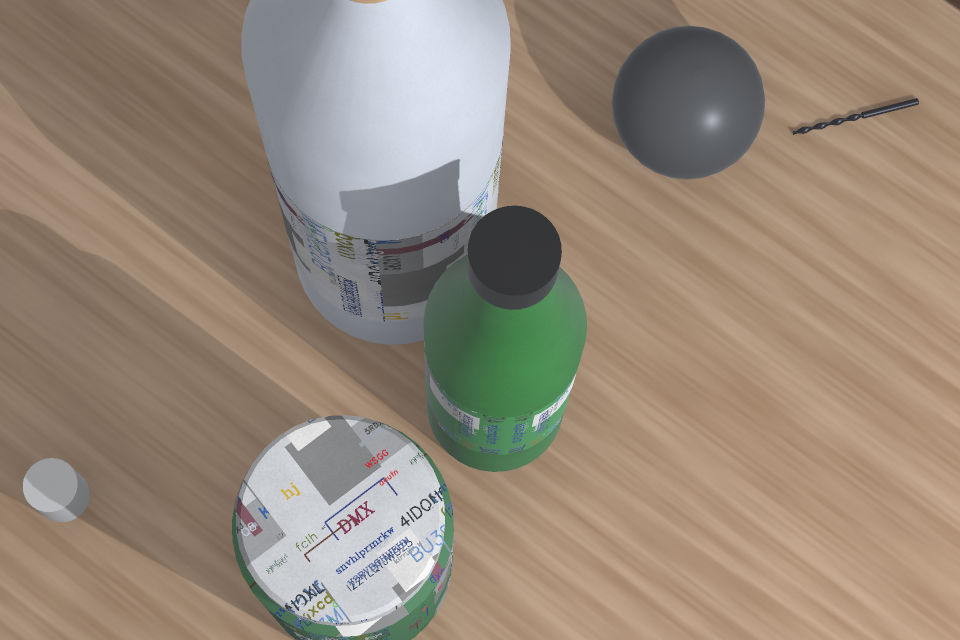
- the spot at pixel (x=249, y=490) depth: 68.4 cm
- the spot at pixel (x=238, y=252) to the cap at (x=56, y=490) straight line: 13.4 cm
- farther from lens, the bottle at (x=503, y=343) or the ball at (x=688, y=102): the ball
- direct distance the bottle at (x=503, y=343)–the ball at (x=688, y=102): 19.1 cm
